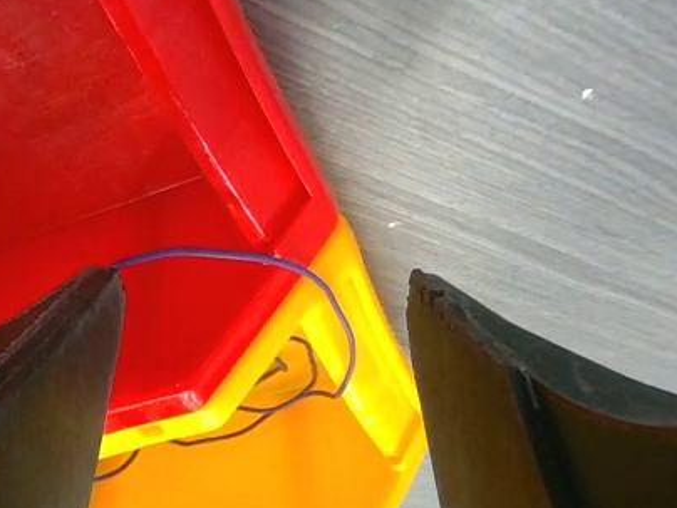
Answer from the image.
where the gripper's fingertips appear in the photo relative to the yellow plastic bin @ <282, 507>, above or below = above
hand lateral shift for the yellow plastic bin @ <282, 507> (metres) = right 0.005
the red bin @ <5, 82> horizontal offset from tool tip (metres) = left 0.072
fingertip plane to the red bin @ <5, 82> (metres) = 0.061
